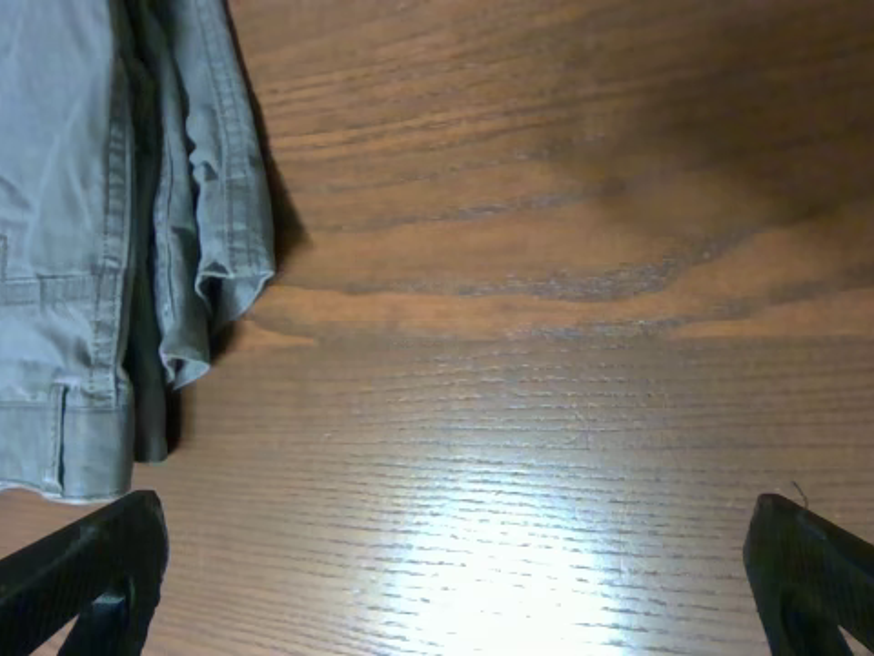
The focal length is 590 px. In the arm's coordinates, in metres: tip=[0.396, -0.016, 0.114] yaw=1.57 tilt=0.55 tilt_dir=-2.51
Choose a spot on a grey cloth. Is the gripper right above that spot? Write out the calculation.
Grey cloth: pixel (77, 226)
Going straight down, the gripper lands at: (572, 424)
Offset right in the picture ≈ -0.225 m
Offset up in the picture ≈ 0.081 m
Picture right, in the arm's axes = (cos(yaw), sin(yaw)) = (cos(1.57), sin(1.57)) = (0.001, 1.000)
Picture up, in the arm's axes = (-sin(yaw), cos(yaw)) = (-1.000, 0.001)
Move = offset right × picture right + offset up × picture up = -0.225 × (0.001, 1.000) + 0.081 × (-1.000, 0.001) = (-0.081, -0.225) m
Target = tip + move = (0.396, -0.016) + (-0.081, -0.225) = (0.315, -0.241) m
Distance to move = √((-0.081)² + (-0.225)²) = 0.239 m
Lined up (within 0.02 m)? 0.239 ≥ 0.02, so no
